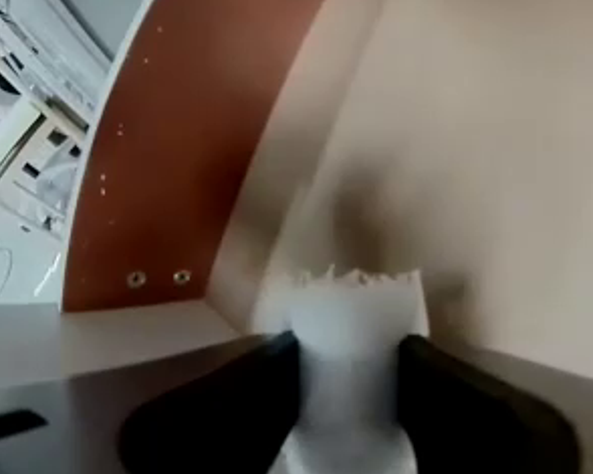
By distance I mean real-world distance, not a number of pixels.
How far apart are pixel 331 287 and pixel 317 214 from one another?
0.235 feet

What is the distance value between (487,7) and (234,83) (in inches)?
5.65

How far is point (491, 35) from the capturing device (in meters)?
0.108

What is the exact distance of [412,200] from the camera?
0.137 metres

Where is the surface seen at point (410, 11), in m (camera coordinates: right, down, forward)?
(0.060, -0.125, 0.130)

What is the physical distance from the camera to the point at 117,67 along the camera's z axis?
0.112m

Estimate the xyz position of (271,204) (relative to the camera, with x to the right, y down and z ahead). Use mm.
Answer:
(-16, -20, 188)

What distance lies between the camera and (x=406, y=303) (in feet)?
0.331

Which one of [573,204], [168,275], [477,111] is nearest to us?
[573,204]

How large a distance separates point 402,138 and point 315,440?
13.8 centimetres

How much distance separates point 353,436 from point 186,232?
0.470ft

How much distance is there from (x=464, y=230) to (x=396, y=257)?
0.116 ft

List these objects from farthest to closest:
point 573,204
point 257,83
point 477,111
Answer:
point 257,83
point 477,111
point 573,204

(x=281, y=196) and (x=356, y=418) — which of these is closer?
(x=356, y=418)

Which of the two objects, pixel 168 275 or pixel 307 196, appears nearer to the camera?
pixel 307 196

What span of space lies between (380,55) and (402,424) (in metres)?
0.175

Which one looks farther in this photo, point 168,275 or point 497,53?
point 168,275

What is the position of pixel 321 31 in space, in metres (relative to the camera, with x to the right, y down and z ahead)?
(0.012, -0.129, 0.163)

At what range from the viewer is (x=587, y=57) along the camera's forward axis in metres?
0.082

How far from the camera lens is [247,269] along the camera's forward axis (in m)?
0.200

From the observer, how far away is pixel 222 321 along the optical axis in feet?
0.697

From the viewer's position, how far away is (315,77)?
0.548 ft

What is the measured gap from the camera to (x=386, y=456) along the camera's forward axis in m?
0.099
